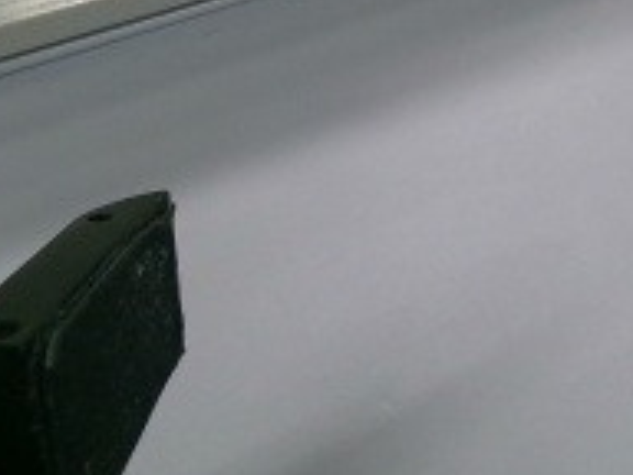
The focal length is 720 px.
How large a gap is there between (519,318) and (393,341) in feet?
0.101

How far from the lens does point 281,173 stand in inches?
7.27

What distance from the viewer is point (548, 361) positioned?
15.8 centimetres

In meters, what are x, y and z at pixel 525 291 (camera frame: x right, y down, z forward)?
(0.051, 0.013, 0.168)

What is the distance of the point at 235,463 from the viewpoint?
0.465 feet

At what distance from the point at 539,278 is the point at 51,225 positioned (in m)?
0.115

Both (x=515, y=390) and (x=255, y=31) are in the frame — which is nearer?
(x=515, y=390)

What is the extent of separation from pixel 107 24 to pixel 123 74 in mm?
15

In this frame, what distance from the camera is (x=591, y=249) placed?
0.177 m

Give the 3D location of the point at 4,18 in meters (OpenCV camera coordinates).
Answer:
(-0.079, -0.057, 0.191)

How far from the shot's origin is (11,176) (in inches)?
7.03

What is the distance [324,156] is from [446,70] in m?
0.053

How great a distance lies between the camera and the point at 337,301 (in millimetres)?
164

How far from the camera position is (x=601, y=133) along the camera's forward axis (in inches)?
7.93

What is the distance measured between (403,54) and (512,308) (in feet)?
0.295

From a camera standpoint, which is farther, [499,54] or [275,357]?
[499,54]

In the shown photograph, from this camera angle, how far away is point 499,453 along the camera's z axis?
14.5 centimetres

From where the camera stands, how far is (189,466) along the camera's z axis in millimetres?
141

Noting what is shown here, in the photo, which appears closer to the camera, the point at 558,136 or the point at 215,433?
the point at 215,433

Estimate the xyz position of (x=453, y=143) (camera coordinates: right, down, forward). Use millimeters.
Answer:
(38, -26, 195)

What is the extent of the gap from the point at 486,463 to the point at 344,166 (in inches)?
3.24
